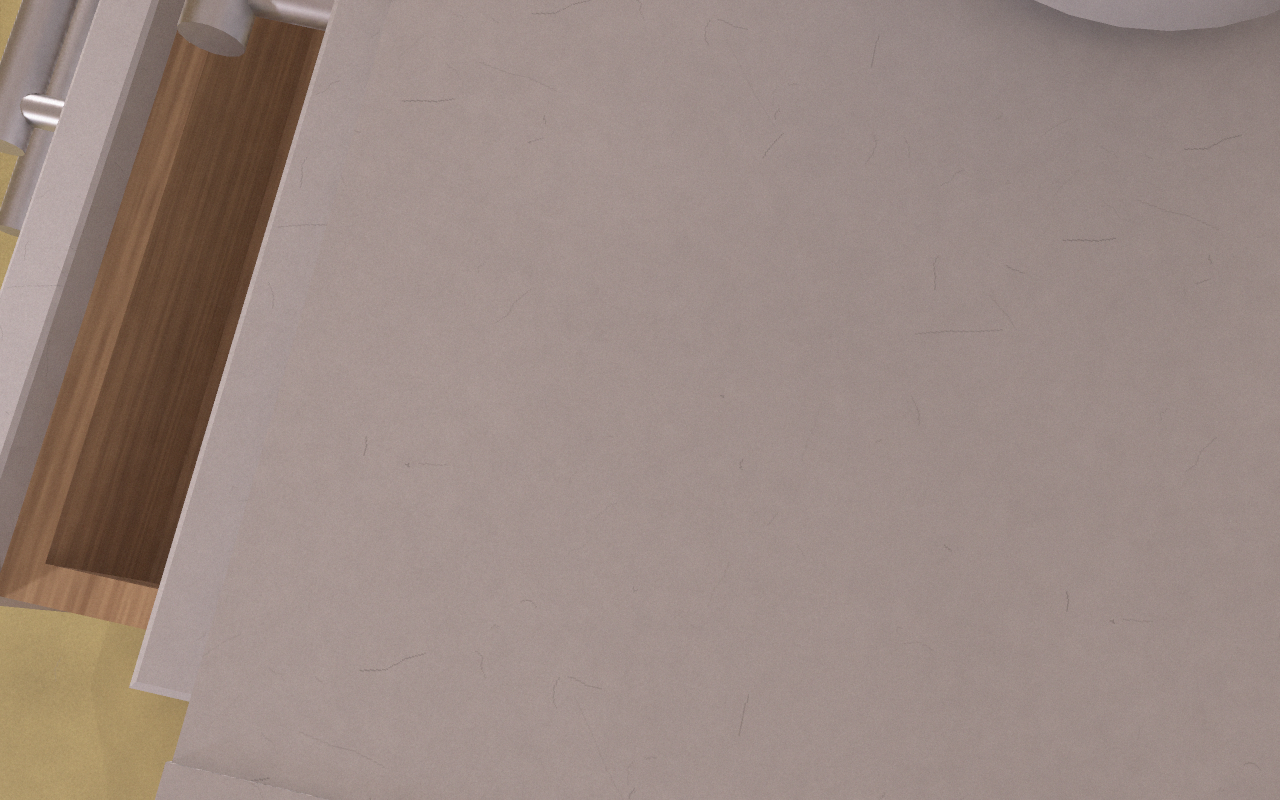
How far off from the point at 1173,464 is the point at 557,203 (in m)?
0.078

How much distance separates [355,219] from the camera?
5.90 inches

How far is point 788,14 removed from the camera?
0.156m

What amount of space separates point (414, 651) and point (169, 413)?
17.5cm

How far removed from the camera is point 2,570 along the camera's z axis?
24.7cm

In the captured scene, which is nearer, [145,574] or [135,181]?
[135,181]

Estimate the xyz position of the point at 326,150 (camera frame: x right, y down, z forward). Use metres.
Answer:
(-0.041, -0.033, 0.165)

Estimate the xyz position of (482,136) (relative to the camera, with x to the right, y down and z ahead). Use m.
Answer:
(-0.019, -0.032, 0.152)

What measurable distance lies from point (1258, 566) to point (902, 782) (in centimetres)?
4.8

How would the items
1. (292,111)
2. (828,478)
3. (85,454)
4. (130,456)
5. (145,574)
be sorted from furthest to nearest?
(292,111) → (145,574) → (130,456) → (85,454) → (828,478)

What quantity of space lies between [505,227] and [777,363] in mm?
36

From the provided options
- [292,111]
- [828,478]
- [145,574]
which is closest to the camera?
[828,478]

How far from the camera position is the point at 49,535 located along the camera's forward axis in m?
0.248

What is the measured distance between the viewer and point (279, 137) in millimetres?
322

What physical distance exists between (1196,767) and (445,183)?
0.108m

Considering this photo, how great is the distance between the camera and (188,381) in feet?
0.978

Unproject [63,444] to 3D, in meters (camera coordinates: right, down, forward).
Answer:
(-0.116, 0.009, 0.252)

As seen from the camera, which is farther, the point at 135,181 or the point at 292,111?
the point at 292,111

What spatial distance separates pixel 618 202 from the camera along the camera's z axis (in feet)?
0.494

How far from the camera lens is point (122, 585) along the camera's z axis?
0.808 ft

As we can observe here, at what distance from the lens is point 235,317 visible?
314 millimetres

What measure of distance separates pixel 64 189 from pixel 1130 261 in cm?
20.2
